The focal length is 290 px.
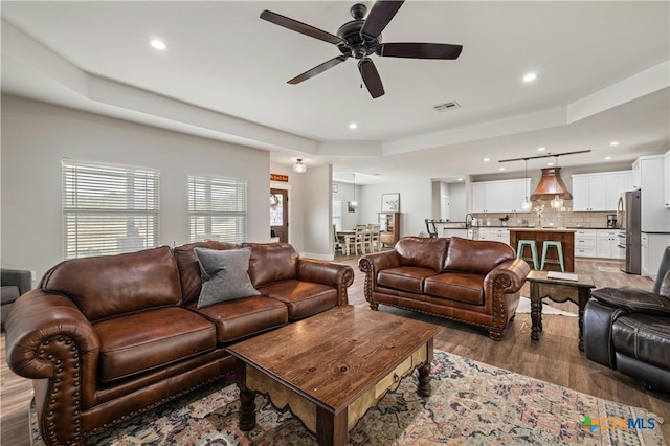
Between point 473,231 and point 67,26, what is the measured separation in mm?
8757

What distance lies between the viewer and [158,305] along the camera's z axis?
227 centimetres

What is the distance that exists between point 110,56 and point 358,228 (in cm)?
727

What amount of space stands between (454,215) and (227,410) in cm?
1215

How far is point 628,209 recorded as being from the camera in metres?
5.76

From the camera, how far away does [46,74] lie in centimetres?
286

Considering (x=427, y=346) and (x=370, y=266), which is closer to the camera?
(x=427, y=346)

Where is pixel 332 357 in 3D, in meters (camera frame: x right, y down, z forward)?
(-0.01, 0.72, 1.54)

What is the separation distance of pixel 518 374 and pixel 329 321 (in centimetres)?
150

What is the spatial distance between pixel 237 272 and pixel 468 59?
3145mm

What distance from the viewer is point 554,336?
2859mm

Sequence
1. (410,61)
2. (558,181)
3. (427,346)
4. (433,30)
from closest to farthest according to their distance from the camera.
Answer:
(427,346) < (433,30) < (410,61) < (558,181)

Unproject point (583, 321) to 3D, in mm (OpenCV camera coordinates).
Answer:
(2094, 833, 2418)

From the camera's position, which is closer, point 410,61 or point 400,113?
point 410,61

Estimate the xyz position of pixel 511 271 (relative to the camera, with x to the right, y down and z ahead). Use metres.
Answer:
(1.69, 0.47, 2.75)

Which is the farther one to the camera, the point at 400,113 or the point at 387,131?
the point at 387,131

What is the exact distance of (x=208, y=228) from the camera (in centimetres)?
521

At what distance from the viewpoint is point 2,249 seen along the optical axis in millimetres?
3328

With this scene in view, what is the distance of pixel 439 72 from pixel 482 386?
3118 millimetres

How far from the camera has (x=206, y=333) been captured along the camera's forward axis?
6.33ft

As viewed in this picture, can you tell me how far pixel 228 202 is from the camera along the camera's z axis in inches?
216

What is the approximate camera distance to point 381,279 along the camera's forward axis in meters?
3.61

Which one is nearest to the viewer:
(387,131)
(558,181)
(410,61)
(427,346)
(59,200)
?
(427,346)
